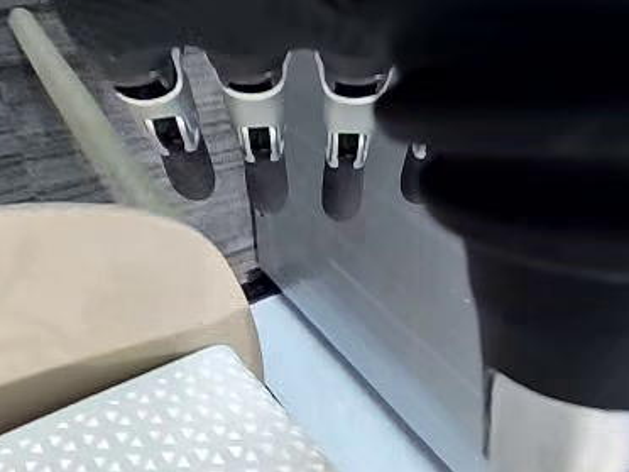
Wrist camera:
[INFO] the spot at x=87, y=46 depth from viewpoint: 8.3 cm.
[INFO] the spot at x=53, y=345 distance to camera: 24.2 cm.
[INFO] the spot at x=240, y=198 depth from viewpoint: 80.4 cm.
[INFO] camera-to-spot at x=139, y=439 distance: 22.1 cm.
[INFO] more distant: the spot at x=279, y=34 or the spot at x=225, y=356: The spot at x=225, y=356.
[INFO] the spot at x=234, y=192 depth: 79.1 cm.
